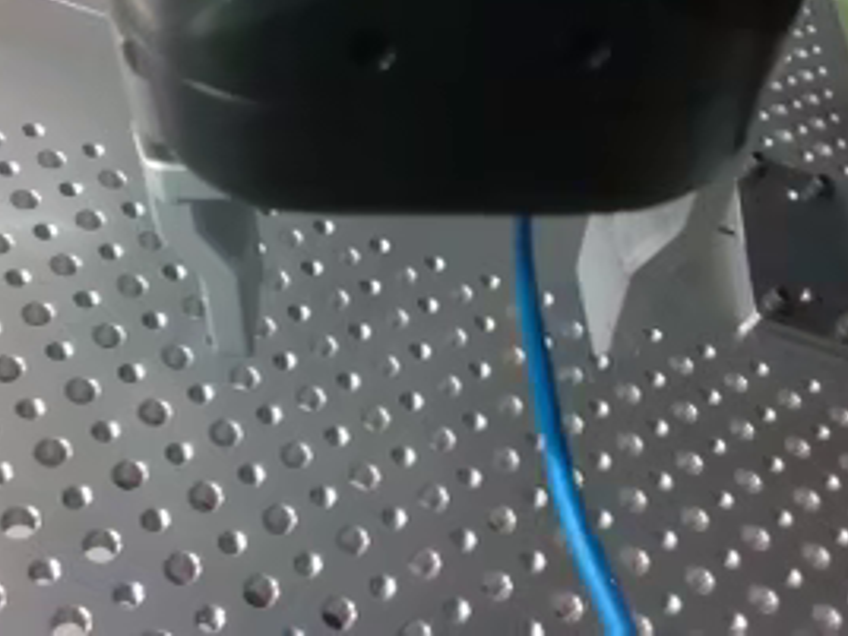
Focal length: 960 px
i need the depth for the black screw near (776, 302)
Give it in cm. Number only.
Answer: 34.9
